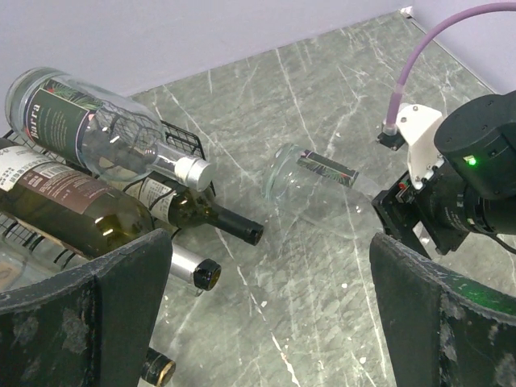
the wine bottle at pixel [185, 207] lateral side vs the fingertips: left
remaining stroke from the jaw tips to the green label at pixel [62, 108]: 0.21 meters
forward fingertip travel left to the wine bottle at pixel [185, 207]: 0.19 meters
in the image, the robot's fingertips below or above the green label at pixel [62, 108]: below
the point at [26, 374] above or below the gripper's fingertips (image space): below
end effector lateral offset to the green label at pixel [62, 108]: 0.23 meters left
